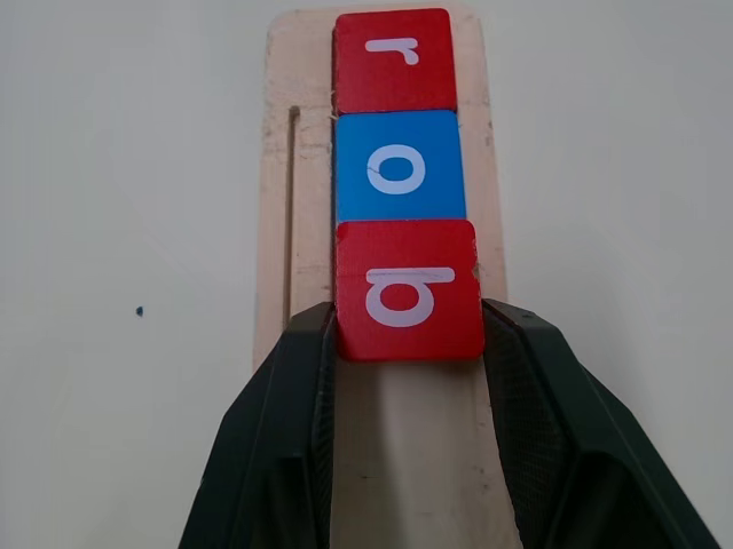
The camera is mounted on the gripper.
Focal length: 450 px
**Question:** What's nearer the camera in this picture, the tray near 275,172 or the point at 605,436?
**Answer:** the point at 605,436

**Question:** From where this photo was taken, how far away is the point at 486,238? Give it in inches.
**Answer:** 4.8 inches

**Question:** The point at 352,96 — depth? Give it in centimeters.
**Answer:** 11.9 centimeters

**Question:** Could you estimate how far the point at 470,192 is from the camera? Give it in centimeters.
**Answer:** 12.5 centimeters

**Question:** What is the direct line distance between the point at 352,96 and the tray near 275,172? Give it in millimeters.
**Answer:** 29 millimeters

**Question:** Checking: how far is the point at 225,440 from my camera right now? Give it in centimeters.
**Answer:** 6.2 centimeters

